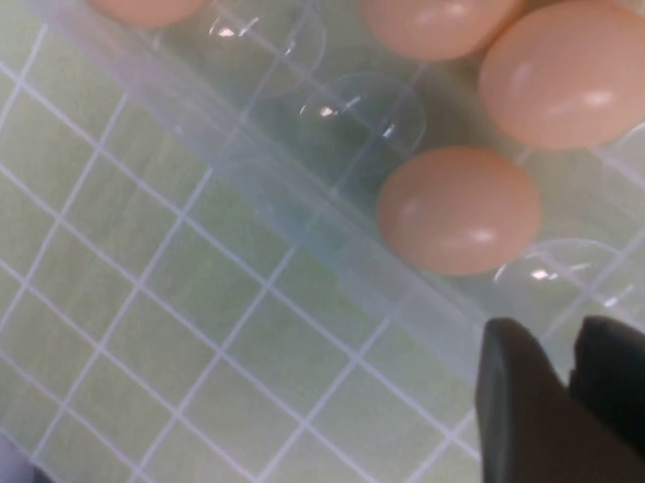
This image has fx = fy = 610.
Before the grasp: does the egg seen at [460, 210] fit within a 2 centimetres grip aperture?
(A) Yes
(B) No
B
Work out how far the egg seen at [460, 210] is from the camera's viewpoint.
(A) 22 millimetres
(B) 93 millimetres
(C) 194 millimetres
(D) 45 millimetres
C
